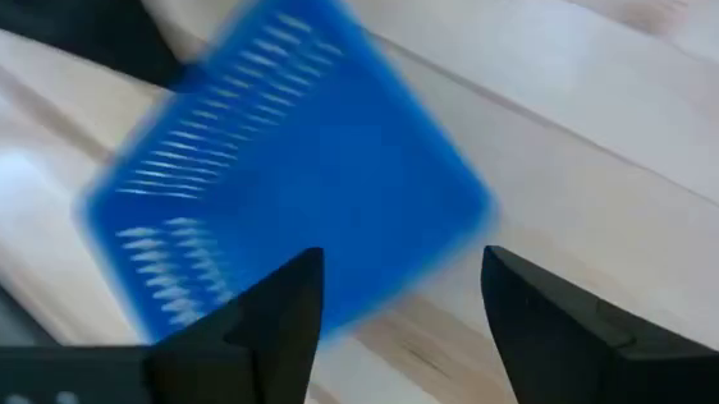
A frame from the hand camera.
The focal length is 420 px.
How far is point (474, 82) from where the picture was taken, in centimeters?
=> Looks like 19.1 centimeters.
Work out how far point (503, 119) is from the camera's viewpoint. In centimeters, please.
=> That's 18.7 centimeters.
Tell me the distance from the viewpoint to point (703, 197). In centimeters, please.
=> Roughly 15.6 centimeters from the viewpoint.
depth of point (361, 184)
In centimeters, please.
=> 21.4 centimeters.
What's the depth of point (560, 298) in this frame, in centimeters?
=> 7.5 centimeters, roughly.
Can you estimate how far point (177, 239) is from point (503, 119), in centimeters?
=> Around 18.4 centimeters.
distance camera point (489, 281)
In centimeters, please.
=> Its depth is about 10.1 centimeters.
